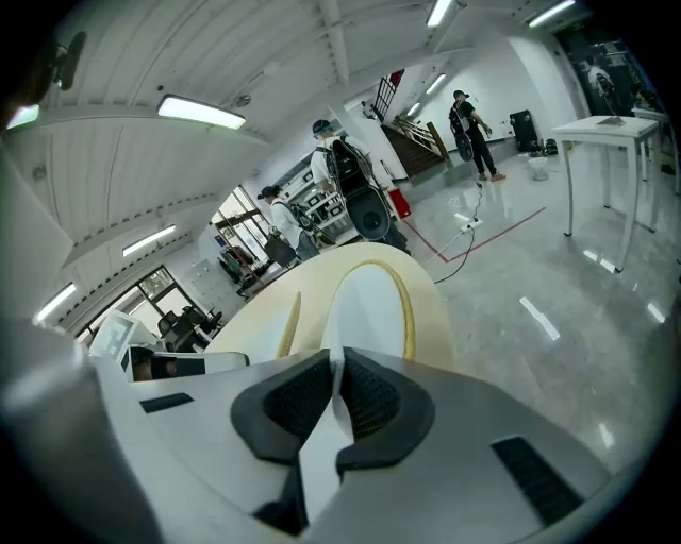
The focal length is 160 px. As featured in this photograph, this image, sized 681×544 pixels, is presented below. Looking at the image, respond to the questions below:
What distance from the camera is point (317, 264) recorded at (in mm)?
649

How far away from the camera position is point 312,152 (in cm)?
245.4

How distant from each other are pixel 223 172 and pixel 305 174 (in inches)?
78.60

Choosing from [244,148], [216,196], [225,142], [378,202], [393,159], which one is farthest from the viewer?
[393,159]

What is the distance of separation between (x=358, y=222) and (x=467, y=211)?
1.58 metres

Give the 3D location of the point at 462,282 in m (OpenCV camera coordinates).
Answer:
(1.041, 0.119, 1.133)

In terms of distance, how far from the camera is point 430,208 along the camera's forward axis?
242.5 centimetres

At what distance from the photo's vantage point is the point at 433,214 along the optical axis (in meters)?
2.24

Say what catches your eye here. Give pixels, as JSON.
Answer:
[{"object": "white table", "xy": [607, 138]}, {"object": "slipper", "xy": [367, 303]}]

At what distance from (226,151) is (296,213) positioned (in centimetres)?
206.8

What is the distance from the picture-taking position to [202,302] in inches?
136.71

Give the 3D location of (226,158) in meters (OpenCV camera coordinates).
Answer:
(-2.213, -2.184, 2.460)

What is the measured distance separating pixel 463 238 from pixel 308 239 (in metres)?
1.92

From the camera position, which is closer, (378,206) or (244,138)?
(378,206)

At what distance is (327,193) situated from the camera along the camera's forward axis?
285.1 centimetres

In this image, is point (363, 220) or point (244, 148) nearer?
point (363, 220)

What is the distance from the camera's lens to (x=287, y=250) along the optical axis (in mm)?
2235

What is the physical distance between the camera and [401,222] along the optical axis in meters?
2.67
